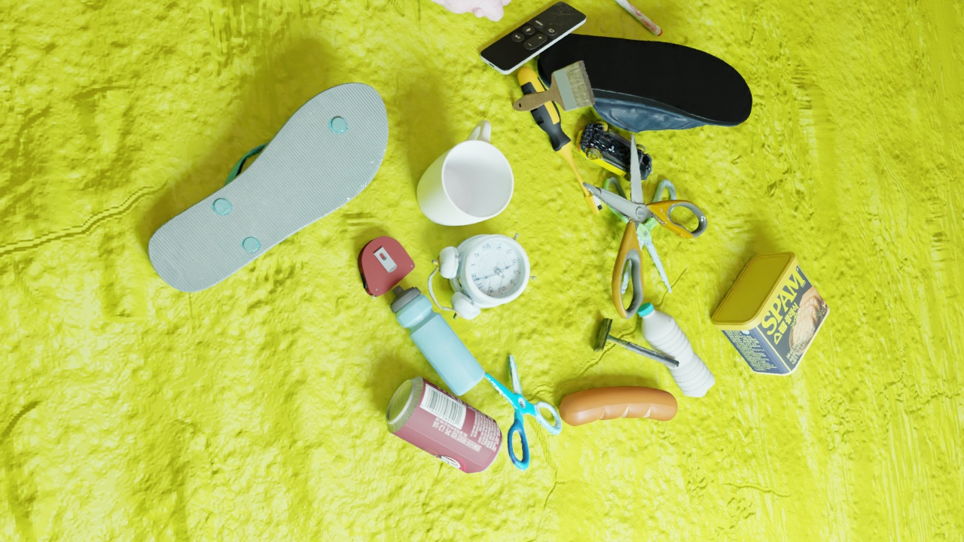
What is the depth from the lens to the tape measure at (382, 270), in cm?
72.2
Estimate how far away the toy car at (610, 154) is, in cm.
86.0
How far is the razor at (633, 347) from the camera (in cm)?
83.8
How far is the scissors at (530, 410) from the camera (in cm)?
75.3
